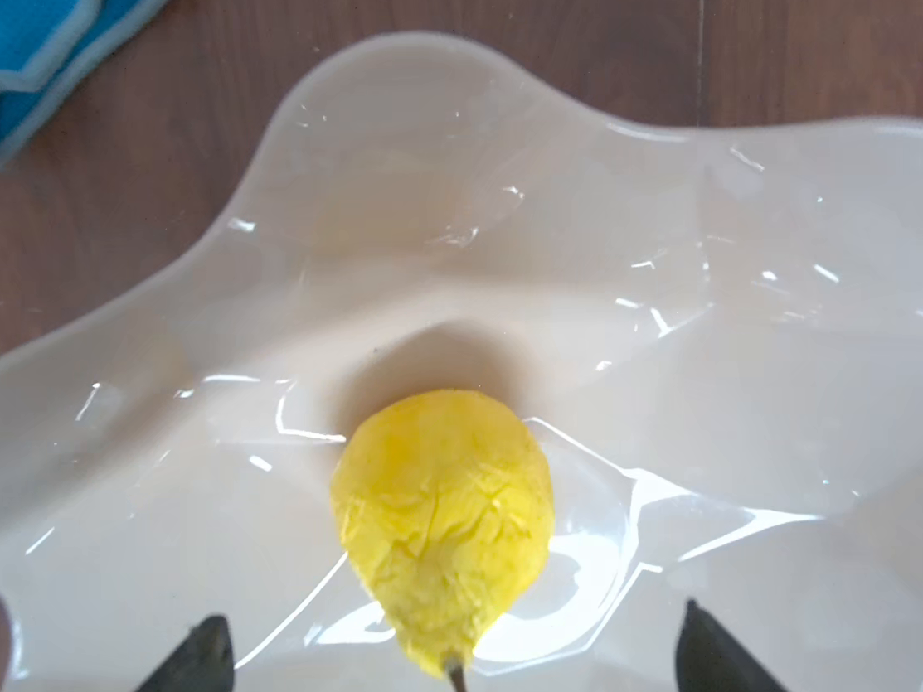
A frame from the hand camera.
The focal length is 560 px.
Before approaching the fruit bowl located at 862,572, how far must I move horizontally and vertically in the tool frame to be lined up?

0.115 m right, 0.044 m down.

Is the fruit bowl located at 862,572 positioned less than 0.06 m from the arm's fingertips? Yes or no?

No.

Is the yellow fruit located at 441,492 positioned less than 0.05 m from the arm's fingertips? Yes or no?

Yes.

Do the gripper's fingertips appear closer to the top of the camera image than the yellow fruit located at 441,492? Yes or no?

No.

